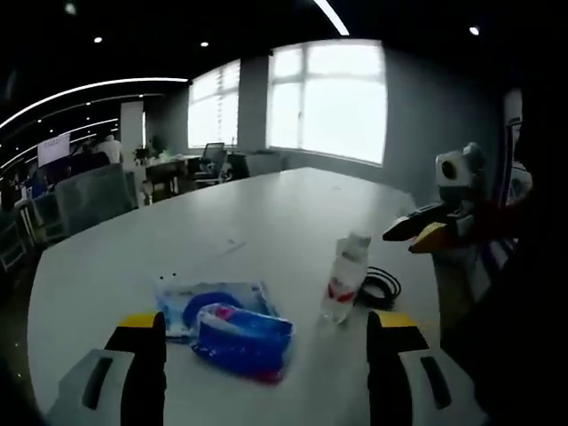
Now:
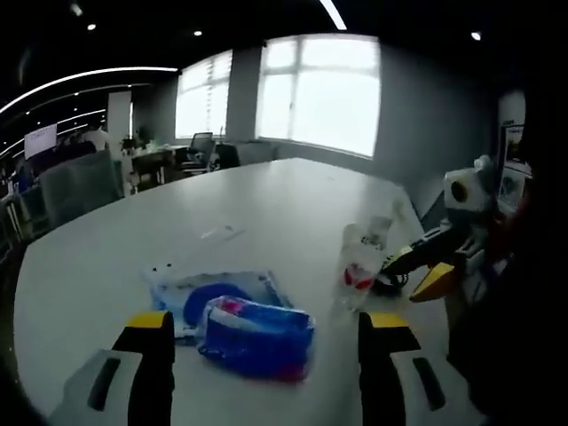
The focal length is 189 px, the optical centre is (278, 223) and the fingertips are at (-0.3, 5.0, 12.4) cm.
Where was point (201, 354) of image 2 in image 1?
[194, 351]
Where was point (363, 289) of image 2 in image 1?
[345, 302]
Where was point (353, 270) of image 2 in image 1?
[334, 284]
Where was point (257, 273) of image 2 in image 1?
[250, 284]
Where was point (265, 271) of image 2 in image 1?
[258, 282]
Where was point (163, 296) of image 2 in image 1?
[167, 301]
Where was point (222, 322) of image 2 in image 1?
[212, 325]
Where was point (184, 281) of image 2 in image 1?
[185, 289]
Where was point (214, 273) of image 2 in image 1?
[212, 283]
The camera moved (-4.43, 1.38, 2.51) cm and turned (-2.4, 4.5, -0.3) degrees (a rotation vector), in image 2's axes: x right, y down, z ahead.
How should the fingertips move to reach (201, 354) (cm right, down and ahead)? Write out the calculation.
Match in image 1: (194, 351)
Lens distortion: too large to triangulate
Estimated depth ≈ 18.9 cm
Right of the camera ≈ -10.0 cm
Down from the camera ≈ 17.2 cm
From the fingertips = (right, down, depth) − fingertips = (-10.0, 17.2, 18.9) − (-0.3, 5.0, 12.4) = (-9.7, 12.2, 6.5) cm
Between the fingers? no
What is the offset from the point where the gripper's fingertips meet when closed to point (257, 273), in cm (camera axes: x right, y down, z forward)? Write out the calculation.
Match in image 1: (250, 284)
Lens distortion: small
Corrected for the turn = (250, 284) rotated by (2.4, -4.5, 0.3) degrees = (235, 276)
Disparity in x = 235 − 257 = -22 px
Pixels from centre = 235 − 278 = -43 px
Depth = (focal length × move right − pixels from centre × move ahead) / disparity = (189 × (-4.43) − (-43) × 2.51) / (-22) = (-837.27 − (-107.93)) / (-22) = -729.34 / (-22) = 33.2 cm
Right of the camera ≈ -3.7 cm
Down from the camera ≈ 9.0 cm
From the fingertips = (right, down, depth) − fingertips = (-3.7, 9.0, 33.2) − (-0.3, 5.0, 12.4) = (-3.4, 4.0, 20.8) cm
Between the fingers? no
